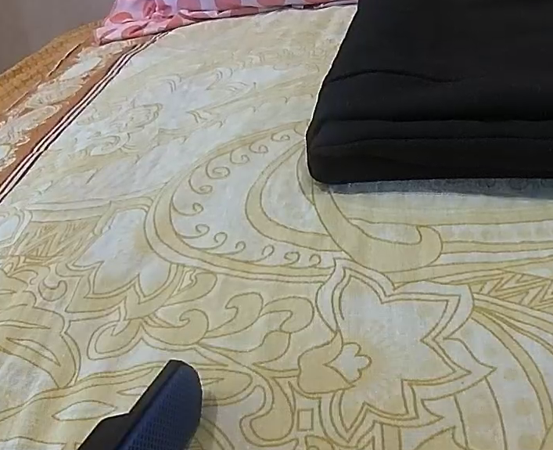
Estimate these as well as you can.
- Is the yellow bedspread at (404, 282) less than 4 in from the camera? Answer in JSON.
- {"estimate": false}
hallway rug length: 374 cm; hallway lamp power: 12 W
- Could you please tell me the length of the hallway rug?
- 374 cm
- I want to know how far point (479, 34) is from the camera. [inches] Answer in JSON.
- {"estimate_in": 8.8}
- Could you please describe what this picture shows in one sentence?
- A patterned yellow and cream cloth with an orange-brown border is spread out, with a folded black fabric item on it, pink and white fabric at the far edge, and a dark object at the bottom of the view.
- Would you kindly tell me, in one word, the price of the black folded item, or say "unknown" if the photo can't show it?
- Unknown
